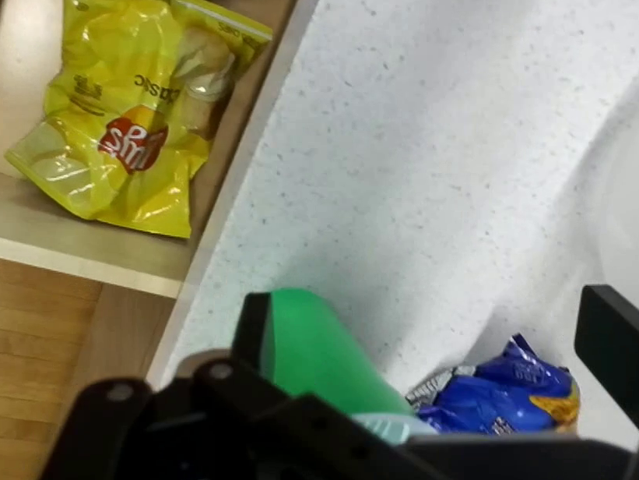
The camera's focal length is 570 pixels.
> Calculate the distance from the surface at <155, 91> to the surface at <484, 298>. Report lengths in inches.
Roughly 9.8 in in a straight line.
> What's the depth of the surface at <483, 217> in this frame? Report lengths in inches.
12.6 in, roughly.
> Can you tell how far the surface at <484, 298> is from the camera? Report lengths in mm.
Roughly 348 mm.
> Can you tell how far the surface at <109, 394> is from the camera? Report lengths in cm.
That's 10.5 cm.
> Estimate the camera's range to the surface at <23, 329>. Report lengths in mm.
I'd say 1238 mm.
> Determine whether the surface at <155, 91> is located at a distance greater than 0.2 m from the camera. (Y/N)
Y
